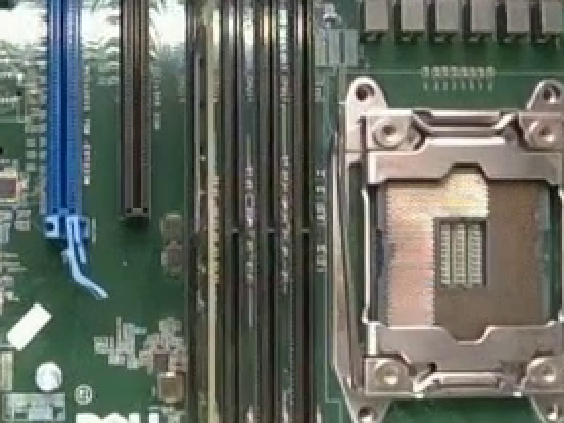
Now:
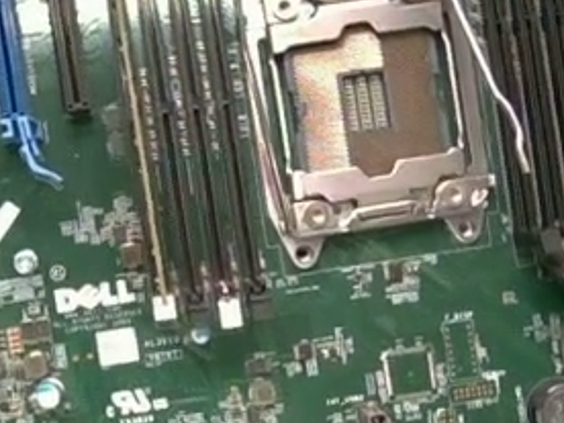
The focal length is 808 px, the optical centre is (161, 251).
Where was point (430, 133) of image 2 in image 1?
[529, 300]
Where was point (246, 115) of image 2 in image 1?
[325, 247]
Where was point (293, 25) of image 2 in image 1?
[394, 154]
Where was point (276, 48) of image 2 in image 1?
[372, 177]
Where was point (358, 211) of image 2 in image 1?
[436, 377]
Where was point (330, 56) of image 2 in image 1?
[429, 195]
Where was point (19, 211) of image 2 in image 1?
[50, 317]
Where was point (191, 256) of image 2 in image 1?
[239, 399]
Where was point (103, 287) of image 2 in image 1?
[132, 418]
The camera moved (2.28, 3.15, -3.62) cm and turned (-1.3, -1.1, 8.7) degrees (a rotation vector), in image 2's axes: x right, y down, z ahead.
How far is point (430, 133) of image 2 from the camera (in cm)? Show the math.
Match in image 1: (529, 300)
Lens distortion: small
Without the rotation = (529, 300) rotated by (1.3, 1.1, -8.7) degrees = (550, 224)
Shift in x = 550 - 430 = 120 px
Pixels from centre = 550 - 161 = 389 px
Depth = (focal length × move right - pixels from centre × move ahead) / shift = (808 × 2.28 - 389 × (-3.62)) / 120 = (1842.24 - (-1408.18)) / 120 = 3250.42 / 120 = 27.1 cm
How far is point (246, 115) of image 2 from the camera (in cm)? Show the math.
Match in image 1: (325, 247)
Lens distortion: small
Without the rotation = (325, 247) rotated by (1.3, 1.1, -8.7) degrees = (337, 203)
Shift in x = 337 - 246 = 91 px
Pixels from centre = 337 - 161 = 176 px
Depth = (focal length × move right - pixels from centre × move ahead) / shift = (808 × 2.28 - 176 × (-3.62)) / 91 = (1842.24 - (-637.12)) / 91 = 2479.36 / 91 = 27.2 cm
